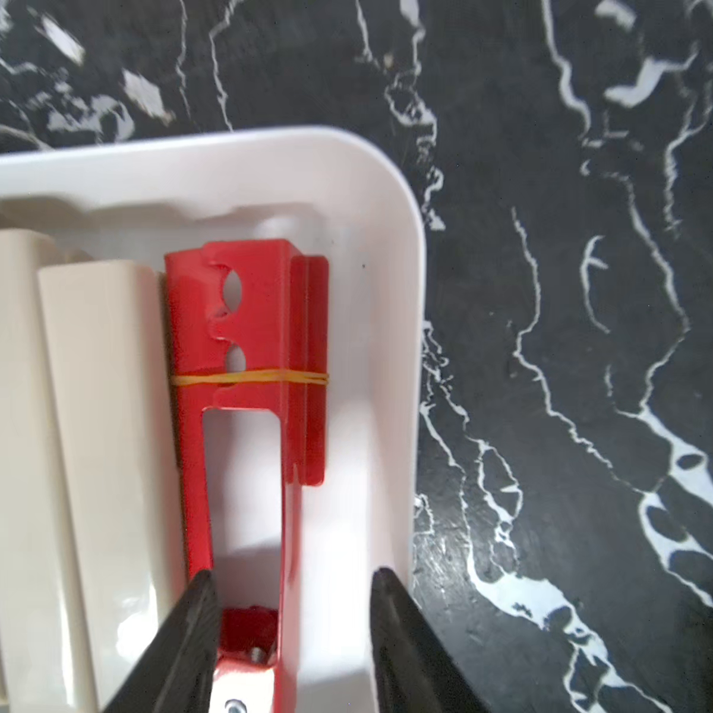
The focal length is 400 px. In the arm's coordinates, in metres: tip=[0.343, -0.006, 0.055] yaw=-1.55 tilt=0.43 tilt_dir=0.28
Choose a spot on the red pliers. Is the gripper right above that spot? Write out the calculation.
Red pliers: pixel (236, 432)
Spot straight below the gripper: (314, 514)
Offset right in the image ~ -0.026 m
Offset up in the image ~ 0.026 m
Image right, in the arm's axes = (cos(yaw), sin(yaw)) = (cos(-1.55), sin(-1.55)) = (0.021, -1.000)
Image up, in the arm's axes = (-sin(yaw), cos(yaw)) = (1.000, 0.021)
Move = offset right * image right + offset up * image up = -0.026 * (0.021, -1.000) + 0.026 * (1.000, 0.021) = (0.025, 0.027) m
Goal = tip + move = (0.343, -0.006) + (0.025, 0.027) = (0.368, 0.021) m
Distance to move = sqrt(0.025**2 + 0.027**2) = 0.037 m
Lined up (within 0.02 m)? 0.037 >= 0.02, so no
